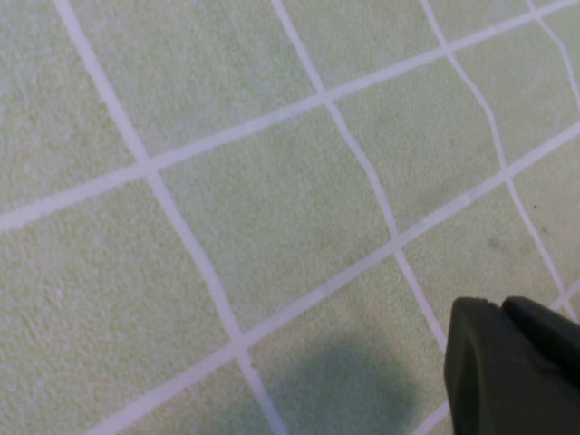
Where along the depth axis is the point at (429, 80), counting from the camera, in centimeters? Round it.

Roughly 15 centimeters.

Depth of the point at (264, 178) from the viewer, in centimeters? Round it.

It's roughly 12 centimeters from the lens.

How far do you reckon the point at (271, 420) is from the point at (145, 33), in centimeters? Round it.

~8 centimeters

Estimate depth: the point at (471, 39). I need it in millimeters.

I'd say 159 millimeters.

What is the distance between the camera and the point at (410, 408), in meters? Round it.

The point at (410, 408) sits about 0.12 meters away.

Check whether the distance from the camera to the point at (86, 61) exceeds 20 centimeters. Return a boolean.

false

